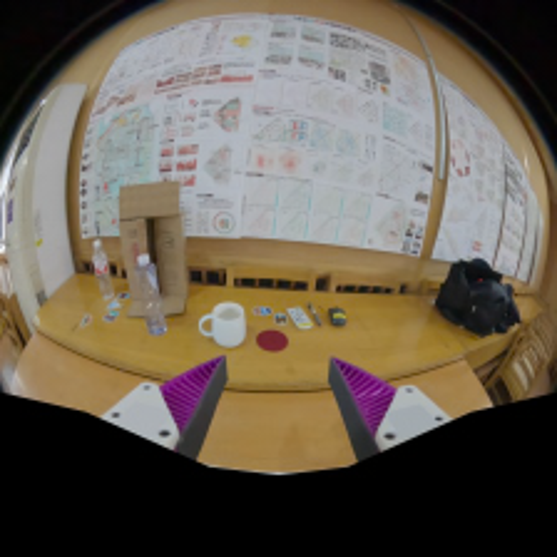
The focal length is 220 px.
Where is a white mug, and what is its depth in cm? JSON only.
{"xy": [227, 334], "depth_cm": 52.2}
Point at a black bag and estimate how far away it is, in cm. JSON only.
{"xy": [463, 294], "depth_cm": 64.3}
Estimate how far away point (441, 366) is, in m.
0.548
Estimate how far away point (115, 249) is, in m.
0.786
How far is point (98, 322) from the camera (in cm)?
52.0
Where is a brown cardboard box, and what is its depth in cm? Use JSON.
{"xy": [150, 212], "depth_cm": 56.0}
